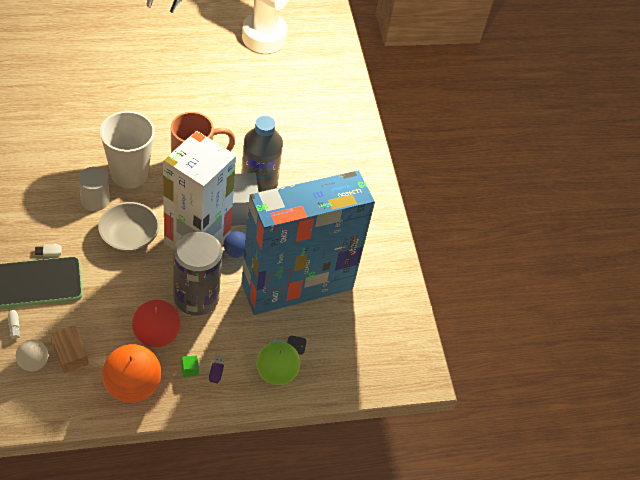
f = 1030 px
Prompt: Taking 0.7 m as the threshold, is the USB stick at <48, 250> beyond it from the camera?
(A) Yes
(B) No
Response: (A)

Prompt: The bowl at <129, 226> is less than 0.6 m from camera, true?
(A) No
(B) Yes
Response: (A)

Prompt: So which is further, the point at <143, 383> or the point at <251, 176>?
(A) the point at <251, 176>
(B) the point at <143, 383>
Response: (A)

